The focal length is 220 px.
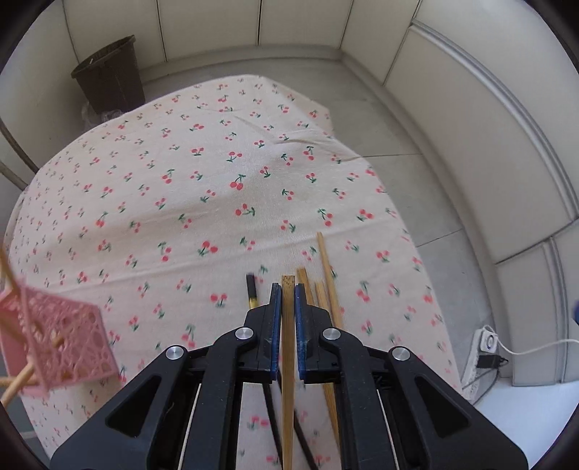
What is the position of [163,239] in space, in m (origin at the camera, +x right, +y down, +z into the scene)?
(-0.114, 0.003, 0.179)

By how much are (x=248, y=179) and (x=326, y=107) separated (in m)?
0.65

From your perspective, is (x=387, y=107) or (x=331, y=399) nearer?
(x=331, y=399)

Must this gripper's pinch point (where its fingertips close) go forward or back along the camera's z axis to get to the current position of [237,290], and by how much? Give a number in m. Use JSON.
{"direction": "forward", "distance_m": 0.043}

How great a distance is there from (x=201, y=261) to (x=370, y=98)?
0.92m

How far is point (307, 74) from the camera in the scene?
77.4cm

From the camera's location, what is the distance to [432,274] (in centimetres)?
48.7

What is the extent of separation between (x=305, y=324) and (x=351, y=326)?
0.11 metres

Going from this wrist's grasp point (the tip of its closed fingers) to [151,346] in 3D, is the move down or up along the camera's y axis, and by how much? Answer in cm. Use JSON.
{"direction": "down", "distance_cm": 5.8}

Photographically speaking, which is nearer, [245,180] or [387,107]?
[245,180]

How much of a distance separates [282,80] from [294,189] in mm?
771

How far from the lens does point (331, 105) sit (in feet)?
2.27

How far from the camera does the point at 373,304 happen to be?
18.1 cm

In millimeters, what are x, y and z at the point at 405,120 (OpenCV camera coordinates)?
(428, -427, 664)

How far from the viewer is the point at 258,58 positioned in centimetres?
78.1

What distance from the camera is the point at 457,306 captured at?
1.507 feet

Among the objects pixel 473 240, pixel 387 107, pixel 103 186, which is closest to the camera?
pixel 103 186

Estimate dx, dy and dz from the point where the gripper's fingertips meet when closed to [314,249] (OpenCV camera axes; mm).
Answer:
(22, -23, 64)

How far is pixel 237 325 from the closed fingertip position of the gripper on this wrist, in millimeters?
63

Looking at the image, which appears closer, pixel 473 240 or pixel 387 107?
pixel 473 240

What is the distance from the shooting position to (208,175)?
20.1 centimetres

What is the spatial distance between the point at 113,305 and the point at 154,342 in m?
0.06

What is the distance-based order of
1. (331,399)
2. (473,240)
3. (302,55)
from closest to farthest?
(331,399), (473,240), (302,55)

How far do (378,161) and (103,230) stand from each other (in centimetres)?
66.8

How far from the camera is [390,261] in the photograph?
0.652 ft

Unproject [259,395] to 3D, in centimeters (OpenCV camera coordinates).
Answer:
(-2.4, 12.5, 14.2)

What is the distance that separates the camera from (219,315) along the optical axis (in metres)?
0.16
